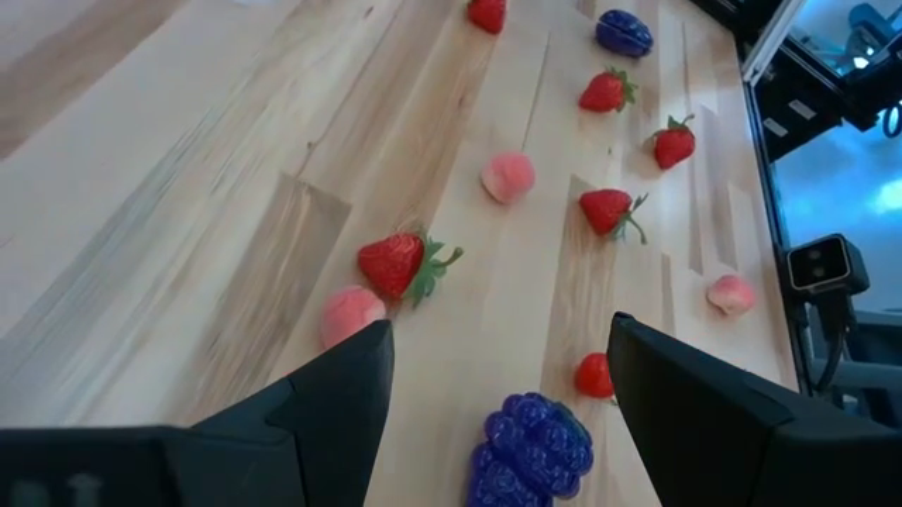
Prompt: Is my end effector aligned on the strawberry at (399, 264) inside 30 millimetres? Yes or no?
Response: No.

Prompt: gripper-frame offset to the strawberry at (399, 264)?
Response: Left by 37 millimetres, then down by 22 millimetres, then forward by 107 millimetres.

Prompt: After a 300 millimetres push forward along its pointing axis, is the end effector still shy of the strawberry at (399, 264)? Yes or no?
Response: No.

